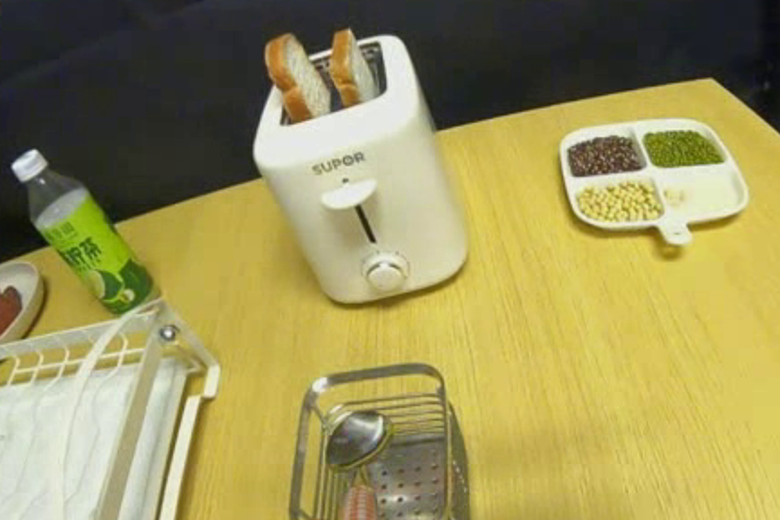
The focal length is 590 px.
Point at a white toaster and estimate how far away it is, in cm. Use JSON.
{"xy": [352, 165], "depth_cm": 36.8}
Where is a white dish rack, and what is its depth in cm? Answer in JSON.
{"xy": [24, 450], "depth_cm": 44.7}
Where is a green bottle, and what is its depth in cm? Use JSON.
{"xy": [64, 210], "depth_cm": 46.8}
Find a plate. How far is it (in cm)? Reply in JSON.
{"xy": [15, 273], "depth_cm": 67.4}
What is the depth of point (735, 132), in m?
0.462
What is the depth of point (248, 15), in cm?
59.4
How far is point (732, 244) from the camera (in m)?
0.378
